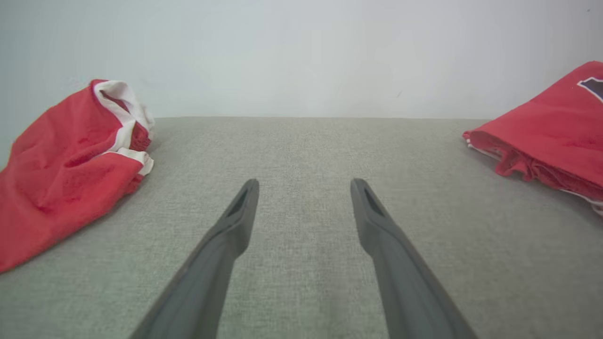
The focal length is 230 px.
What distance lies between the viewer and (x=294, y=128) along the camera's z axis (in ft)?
1.11

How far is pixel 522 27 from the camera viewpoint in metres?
0.46

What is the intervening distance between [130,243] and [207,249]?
15.1cm

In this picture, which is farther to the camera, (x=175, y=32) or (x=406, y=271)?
(x=175, y=32)

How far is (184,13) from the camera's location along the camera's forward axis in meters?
0.44

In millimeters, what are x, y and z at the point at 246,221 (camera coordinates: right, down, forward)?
(-21, 16, 87)

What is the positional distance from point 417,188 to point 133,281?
0.25m

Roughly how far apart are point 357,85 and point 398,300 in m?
0.54

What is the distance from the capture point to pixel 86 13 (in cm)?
43.5

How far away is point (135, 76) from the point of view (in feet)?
1.67

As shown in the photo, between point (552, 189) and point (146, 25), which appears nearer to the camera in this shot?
point (552, 189)

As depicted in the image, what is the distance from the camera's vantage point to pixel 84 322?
0.14m

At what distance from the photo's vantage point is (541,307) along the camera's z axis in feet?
0.45

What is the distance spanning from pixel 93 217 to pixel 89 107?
0.12 meters

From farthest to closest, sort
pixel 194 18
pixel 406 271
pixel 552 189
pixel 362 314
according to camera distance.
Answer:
pixel 194 18 > pixel 552 189 > pixel 362 314 > pixel 406 271

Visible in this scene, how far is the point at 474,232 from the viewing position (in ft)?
0.59

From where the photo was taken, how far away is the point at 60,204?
0.18 m

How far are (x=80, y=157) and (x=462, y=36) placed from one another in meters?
0.67

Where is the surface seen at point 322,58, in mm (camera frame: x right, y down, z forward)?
(46, -262, 493)

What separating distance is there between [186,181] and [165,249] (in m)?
0.08

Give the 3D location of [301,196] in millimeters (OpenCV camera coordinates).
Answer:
(0, 16, 213)

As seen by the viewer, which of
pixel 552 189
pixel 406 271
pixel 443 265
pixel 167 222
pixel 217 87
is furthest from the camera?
pixel 217 87

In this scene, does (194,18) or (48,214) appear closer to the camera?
(48,214)
